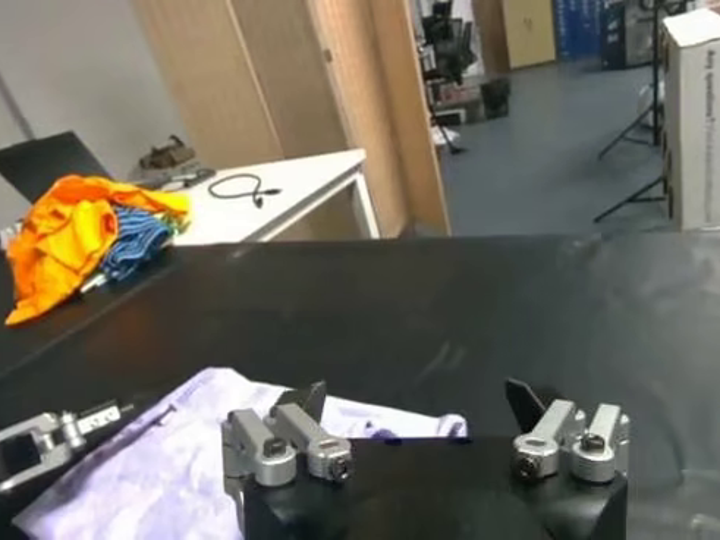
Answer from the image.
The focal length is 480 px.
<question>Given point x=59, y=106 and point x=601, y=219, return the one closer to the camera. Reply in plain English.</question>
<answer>Point x=601, y=219 is nearer the lens.</answer>
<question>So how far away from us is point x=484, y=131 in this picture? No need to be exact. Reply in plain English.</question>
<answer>Depth: 445 centimetres.</answer>
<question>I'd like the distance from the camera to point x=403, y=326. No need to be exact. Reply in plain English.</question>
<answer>Around 50 centimetres.</answer>
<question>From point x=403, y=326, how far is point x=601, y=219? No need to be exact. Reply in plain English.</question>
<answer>They're about 212 centimetres apart.</answer>
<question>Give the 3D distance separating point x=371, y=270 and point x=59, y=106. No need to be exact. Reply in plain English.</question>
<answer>They're about 387 centimetres apart.</answer>
